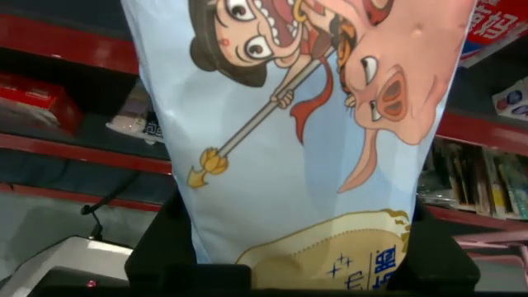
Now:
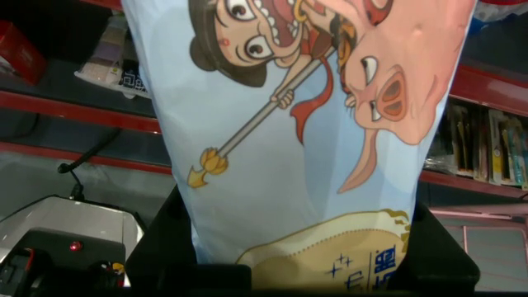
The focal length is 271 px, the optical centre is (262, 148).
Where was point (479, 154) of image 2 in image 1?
[479, 189]
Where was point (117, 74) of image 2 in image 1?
[141, 124]
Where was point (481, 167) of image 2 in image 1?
[482, 202]
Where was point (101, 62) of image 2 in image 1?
[128, 114]
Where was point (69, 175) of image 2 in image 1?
[91, 216]
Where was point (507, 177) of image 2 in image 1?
[511, 211]
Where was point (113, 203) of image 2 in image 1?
[128, 243]
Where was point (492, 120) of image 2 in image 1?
[486, 156]
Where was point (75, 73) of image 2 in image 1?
[106, 124]
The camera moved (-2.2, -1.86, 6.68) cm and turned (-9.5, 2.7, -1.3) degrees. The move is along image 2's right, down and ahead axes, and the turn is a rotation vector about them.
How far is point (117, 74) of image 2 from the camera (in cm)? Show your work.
In image 1: (141, 124)
Lens distortion: small
Without the rotation = (141, 124) rotated by (9.5, -2.7, 1.3) degrees = (122, 73)
Shift in x = 122 - 117 = 5 px, too small to triangulate
Depth by eye: about 58.0 cm
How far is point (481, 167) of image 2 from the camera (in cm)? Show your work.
In image 1: (482, 202)
Lens distortion: small
Without the rotation = (482, 202) rotated by (9.5, -2.7, 1.3) degrees = (457, 160)
Shift in x = 457 - 481 = -24 px
Pixels from centre = 457 - 262 = 195 px
Depth = (focal length * move right - pixels from centre * move ahead) / shift = (271 * (-2.2) - 195 * 6.68) / (-24) = (-596.2 - 1302.6) / (-24) = -1898.8 / (-24) = 79.1 cm
